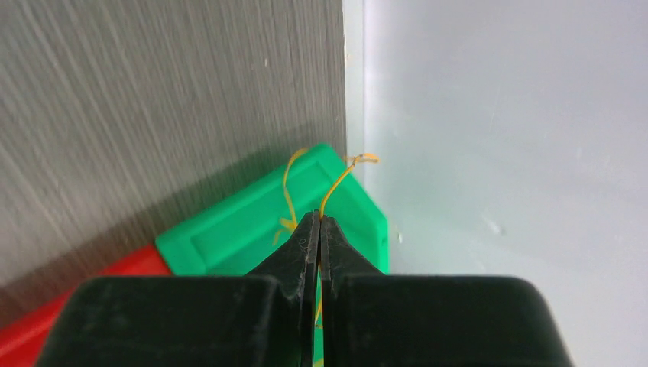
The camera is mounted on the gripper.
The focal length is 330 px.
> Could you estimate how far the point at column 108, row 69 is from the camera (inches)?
About 6.0 in.
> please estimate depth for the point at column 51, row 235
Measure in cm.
16.4 cm from the camera.
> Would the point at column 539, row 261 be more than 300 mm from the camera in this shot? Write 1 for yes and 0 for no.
0
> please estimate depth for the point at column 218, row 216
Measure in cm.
The depth is 18.3 cm.
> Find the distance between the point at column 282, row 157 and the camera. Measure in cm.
Somewhere near 23.9 cm.
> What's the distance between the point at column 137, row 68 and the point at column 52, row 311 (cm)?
~12.0 cm
